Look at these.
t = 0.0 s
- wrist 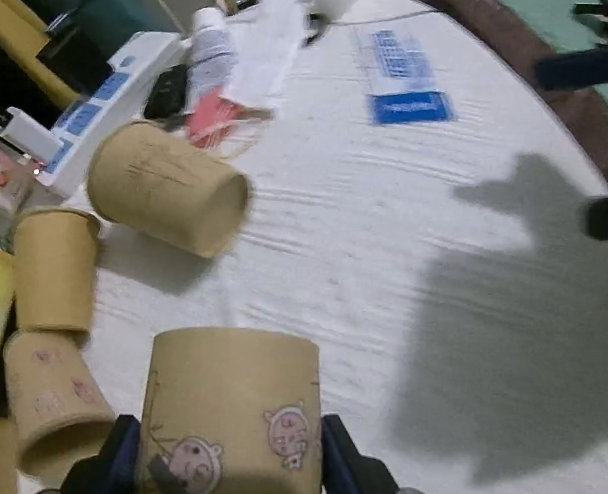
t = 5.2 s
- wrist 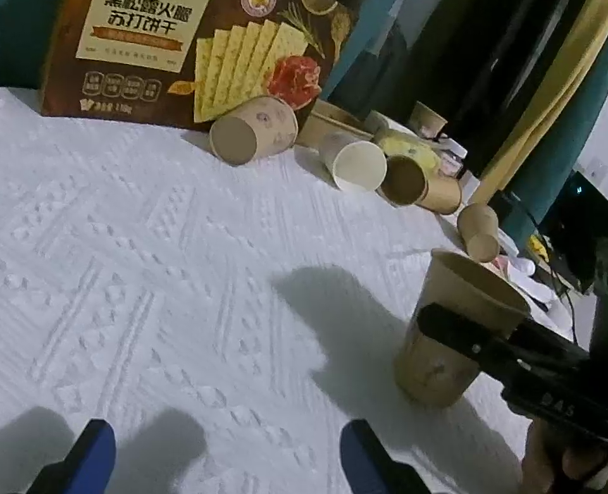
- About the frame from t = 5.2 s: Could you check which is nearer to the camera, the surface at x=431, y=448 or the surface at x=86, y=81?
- the surface at x=431, y=448
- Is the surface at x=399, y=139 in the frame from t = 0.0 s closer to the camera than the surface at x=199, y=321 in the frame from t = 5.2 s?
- no
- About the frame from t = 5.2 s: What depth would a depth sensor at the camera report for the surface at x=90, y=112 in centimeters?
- 34.1 cm
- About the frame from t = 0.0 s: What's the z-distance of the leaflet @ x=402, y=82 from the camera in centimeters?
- 27.4 cm
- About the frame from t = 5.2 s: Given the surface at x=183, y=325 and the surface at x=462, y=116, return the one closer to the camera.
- the surface at x=183, y=325
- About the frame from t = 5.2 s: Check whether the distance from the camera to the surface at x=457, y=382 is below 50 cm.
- yes
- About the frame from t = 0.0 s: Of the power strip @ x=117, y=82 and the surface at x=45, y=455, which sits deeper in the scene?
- the power strip @ x=117, y=82
